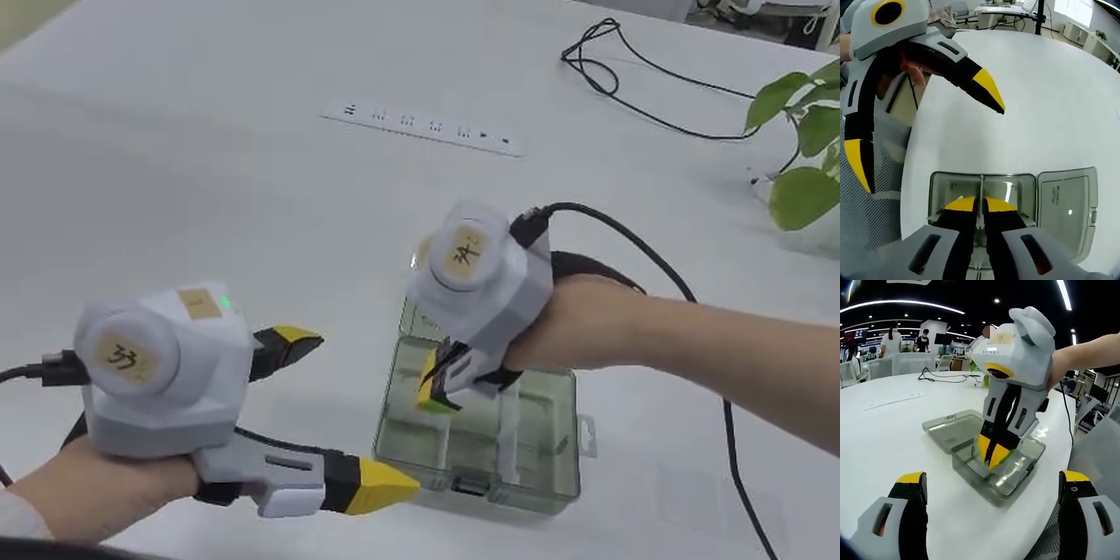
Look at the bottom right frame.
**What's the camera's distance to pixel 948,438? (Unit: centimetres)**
24.1 cm

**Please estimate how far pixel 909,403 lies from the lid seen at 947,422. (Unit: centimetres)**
22.4 cm

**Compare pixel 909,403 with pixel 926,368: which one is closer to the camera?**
pixel 909,403

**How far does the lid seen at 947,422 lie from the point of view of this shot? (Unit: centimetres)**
29.8 cm

